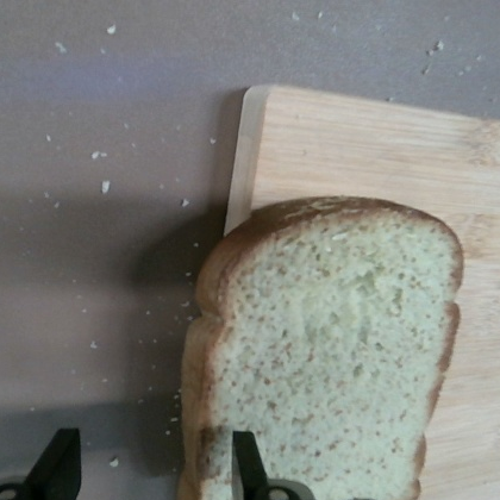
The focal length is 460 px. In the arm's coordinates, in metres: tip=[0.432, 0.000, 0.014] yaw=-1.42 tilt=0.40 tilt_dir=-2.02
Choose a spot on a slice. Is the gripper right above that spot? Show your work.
Slice: pixel (319, 344)
Spot straight below the gripper: (142, 420)
Error right in the picture ≈ 0.056 m
Error up in the picture ≈ 0.039 m
Picture right, in the arm's axes = (cos(yaw), sin(yaw)) = (cos(-1.42), sin(-1.42)) = (0.150, -0.989)
Picture up, in the arm's axes = (-sin(yaw), cos(yaw)) = (0.989, 0.150)
Move = error right × picture right + error up × picture up = 0.056 × (0.150, -0.989) + 0.039 × (0.989, 0.150) = (0.047, -0.050) m
Target = tip + move = (0.432, 0.000) + (0.047, -0.050) = (0.479, -0.050) m
Distance to move = √(0.047² + (-0.050)²) = 0.069 m
Lined up (within 0.02 m)? 0.069 ≥ 0.02, so no
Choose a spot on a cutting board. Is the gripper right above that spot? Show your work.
Cutting board: pixel (491, 177)
Spot straight below the gripper: (142, 420)
Error right in the picture ≈ 0.142 m
Error up in the picture ≈ 0.091 m
Picture right, in the arm's axes = (cos(yaw), sin(yaw)) = (cos(-1.42), sin(-1.42)) = (0.150, -0.989)
Picture up, in the arm's axes = (-sin(yaw), cos(yaw)) = (0.989, 0.150)
Move = error right × picture right + error up × picture up = 0.142 × (0.150, -0.989) + 0.091 × (0.989, 0.150) = (0.111, -0.127) m
Target = tip + move = (0.432, 0.000) + (0.111, -0.127) = (0.543, -0.127) m
Distance to move = √(0.111² + (-0.127)²) = 0.169 m
Lined up (within 0.02 m)? 0.169 ≥ 0.02, so no
